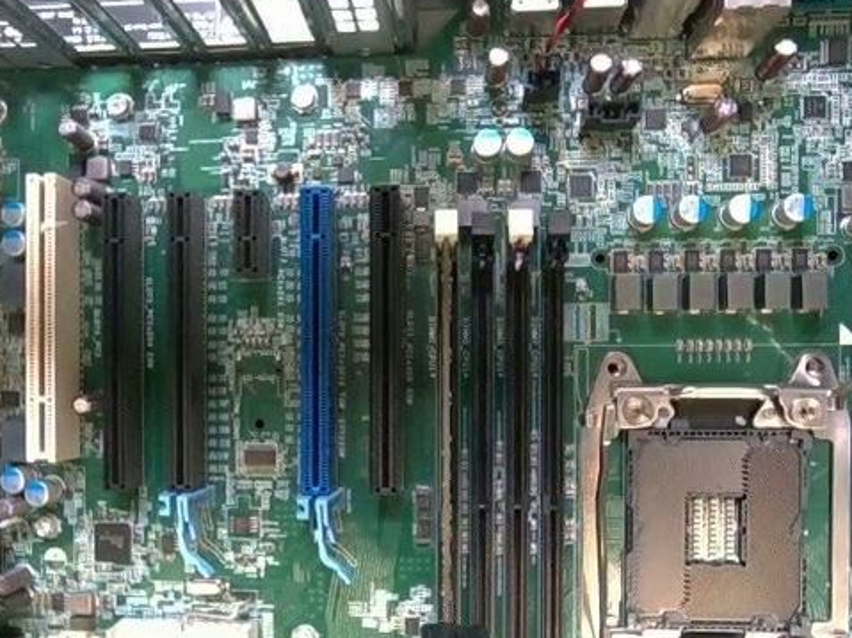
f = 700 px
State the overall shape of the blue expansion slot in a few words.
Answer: Long, narrow rectangle
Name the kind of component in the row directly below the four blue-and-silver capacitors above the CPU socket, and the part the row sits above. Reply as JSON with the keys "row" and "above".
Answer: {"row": "grey square blocks", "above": "CPU socket"}
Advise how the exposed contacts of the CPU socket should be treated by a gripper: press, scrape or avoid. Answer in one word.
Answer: Avoid
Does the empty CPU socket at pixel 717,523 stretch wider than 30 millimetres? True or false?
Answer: True.
